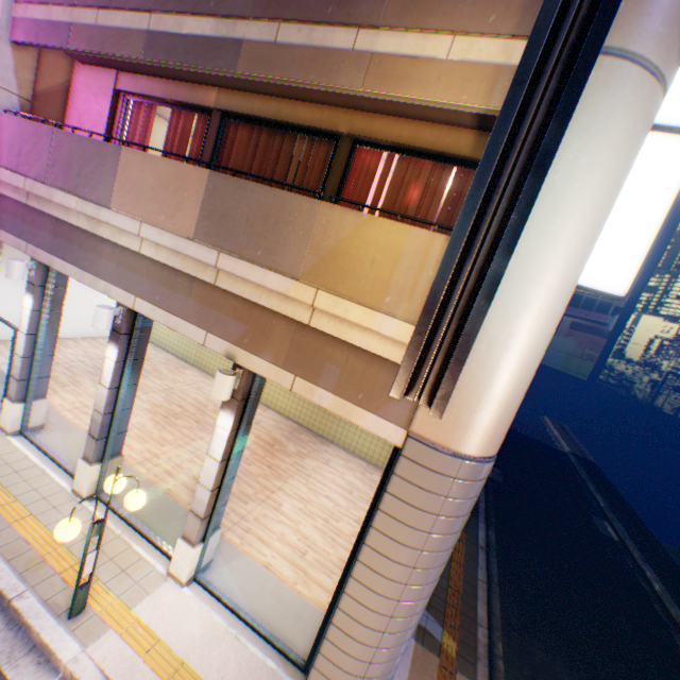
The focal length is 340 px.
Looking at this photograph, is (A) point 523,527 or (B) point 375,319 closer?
(B) point 375,319

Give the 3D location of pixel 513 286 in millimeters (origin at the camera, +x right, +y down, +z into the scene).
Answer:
(1945, -601, 3807)

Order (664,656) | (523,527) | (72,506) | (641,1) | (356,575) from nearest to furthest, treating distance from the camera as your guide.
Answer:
(641,1), (356,575), (72,506), (664,656), (523,527)

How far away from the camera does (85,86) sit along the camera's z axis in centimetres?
803

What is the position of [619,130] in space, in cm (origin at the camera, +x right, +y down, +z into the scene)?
(288, -216, 350)

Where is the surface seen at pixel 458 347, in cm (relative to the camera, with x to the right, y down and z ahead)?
(75, 5, 216)

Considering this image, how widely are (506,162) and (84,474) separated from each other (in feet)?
28.9

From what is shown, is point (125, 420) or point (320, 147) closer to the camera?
point (320, 147)

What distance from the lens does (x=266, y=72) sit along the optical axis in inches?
184

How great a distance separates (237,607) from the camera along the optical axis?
19.5 feet

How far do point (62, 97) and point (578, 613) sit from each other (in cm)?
1842

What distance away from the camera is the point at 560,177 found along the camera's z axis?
3588 mm

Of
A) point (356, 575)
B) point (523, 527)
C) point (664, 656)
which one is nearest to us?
point (356, 575)

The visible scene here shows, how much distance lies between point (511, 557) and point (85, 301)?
18019 millimetres

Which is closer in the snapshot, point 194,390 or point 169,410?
point 169,410

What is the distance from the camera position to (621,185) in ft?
12.5

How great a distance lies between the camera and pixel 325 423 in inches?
518

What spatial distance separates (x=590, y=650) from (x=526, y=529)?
4219 mm

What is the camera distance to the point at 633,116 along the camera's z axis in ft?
11.5

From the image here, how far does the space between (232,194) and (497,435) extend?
494 cm

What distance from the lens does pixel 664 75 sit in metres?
3.50

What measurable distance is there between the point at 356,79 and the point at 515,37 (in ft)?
5.76

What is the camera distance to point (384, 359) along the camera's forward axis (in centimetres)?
445
